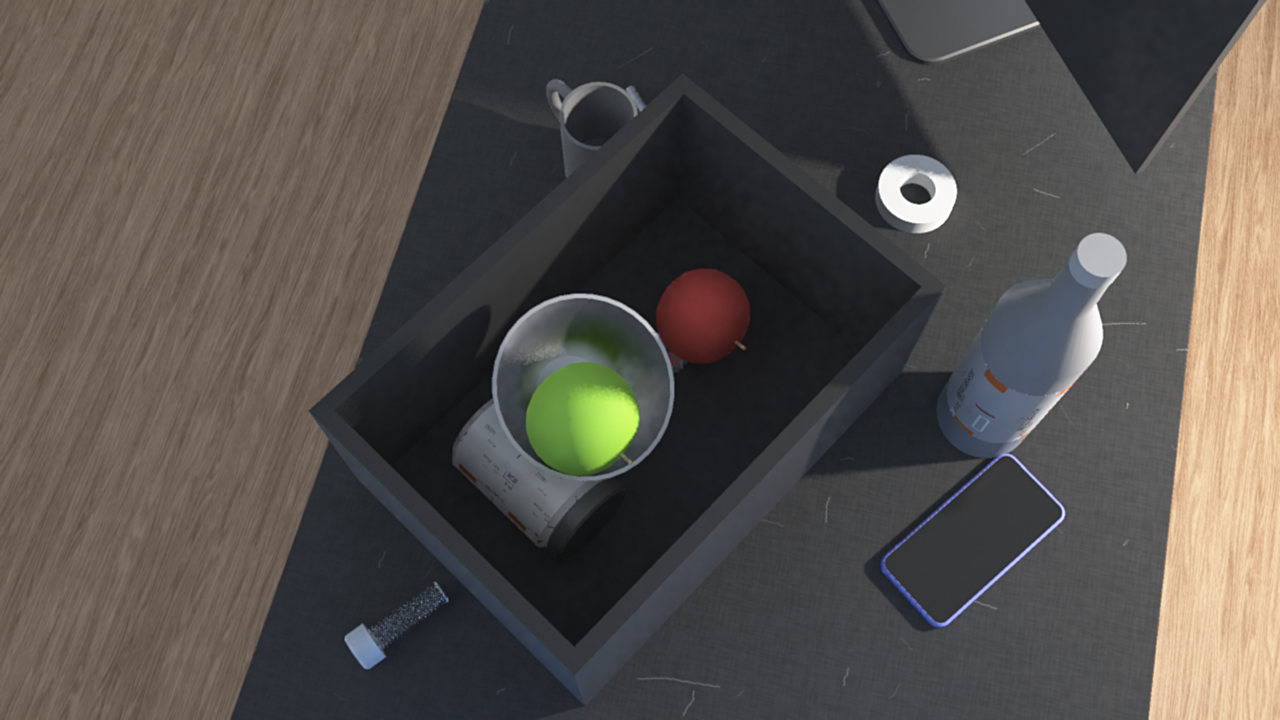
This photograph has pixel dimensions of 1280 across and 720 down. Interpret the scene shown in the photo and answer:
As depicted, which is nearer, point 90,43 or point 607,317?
point 607,317

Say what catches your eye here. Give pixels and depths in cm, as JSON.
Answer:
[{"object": "bolt", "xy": [375, 639], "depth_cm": 99.0}, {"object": "phone", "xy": [972, 540], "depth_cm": 103.4}]

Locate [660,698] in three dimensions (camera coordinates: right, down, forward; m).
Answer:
(0.016, 0.259, 0.998)

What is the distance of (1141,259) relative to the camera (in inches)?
44.61

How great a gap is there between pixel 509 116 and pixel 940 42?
40.3 cm

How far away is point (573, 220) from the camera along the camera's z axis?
3.285 ft

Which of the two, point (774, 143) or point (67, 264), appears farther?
point (67, 264)

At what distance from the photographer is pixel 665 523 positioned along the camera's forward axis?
1.045 meters

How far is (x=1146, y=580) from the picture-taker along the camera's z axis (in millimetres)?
1031

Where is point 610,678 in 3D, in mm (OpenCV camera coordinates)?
(-23, 244, 1000)

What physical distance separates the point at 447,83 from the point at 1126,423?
48.14 inches

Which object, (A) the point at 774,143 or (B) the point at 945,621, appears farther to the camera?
(A) the point at 774,143

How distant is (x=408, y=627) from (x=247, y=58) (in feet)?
4.094

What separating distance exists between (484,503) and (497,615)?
10.2 cm

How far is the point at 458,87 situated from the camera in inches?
47.13

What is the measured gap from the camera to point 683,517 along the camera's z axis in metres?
1.047

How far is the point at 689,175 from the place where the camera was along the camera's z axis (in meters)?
1.098

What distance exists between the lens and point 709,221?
113.7cm
